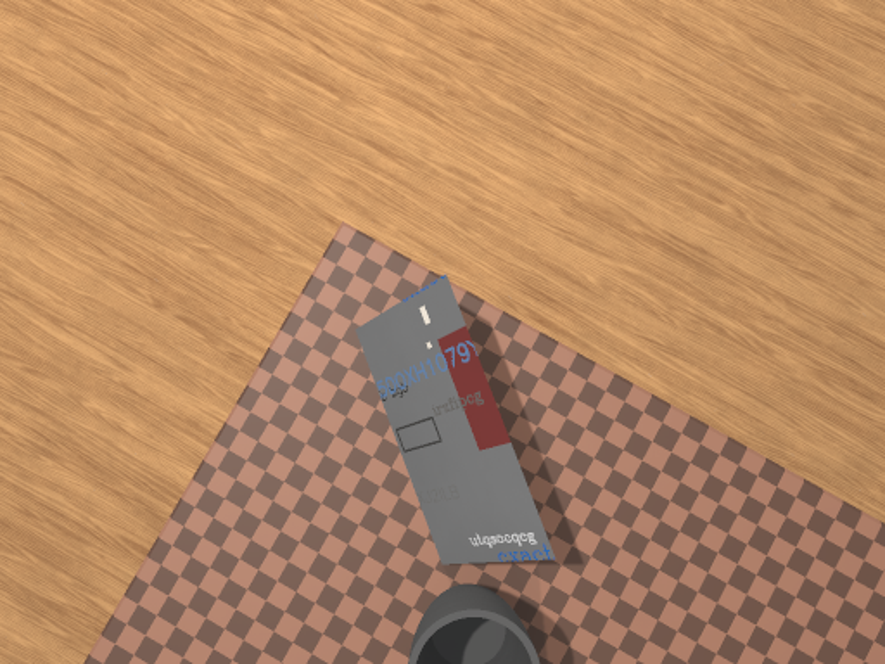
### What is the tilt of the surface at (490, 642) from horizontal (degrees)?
1 deg

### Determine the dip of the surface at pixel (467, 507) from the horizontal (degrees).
53 deg

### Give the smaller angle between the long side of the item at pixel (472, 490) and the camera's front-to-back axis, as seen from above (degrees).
22 deg

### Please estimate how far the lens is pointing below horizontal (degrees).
85 deg

